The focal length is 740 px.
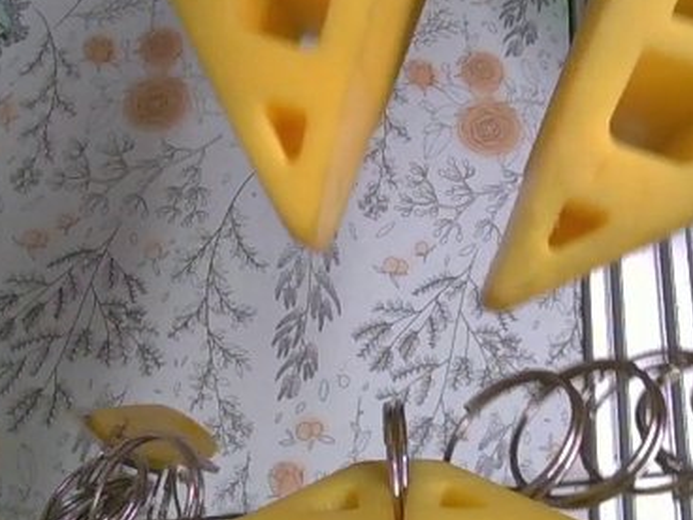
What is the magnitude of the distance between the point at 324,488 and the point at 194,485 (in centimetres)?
30.0

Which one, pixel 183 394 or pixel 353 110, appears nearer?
pixel 353 110

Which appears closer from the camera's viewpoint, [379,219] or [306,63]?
[306,63]

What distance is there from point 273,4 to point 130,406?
33.2 centimetres

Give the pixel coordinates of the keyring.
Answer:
[605,426]

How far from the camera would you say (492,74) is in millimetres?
454

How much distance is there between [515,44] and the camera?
0.462m

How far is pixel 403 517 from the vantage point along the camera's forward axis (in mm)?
76

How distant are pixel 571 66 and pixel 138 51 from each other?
0.430 meters

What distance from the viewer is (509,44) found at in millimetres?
462

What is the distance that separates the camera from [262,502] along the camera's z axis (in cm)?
37.0

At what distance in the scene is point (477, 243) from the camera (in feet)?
1.363

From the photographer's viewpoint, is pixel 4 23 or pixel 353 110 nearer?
pixel 353 110

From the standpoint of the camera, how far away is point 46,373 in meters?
0.394

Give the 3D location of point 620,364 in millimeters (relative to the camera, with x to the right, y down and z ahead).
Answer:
(147, 56, 387)

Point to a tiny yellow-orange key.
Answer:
(153,422)

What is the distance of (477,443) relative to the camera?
0.378 meters

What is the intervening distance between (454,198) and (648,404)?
154 millimetres

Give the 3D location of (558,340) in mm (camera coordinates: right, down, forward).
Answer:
(115, 43, 395)
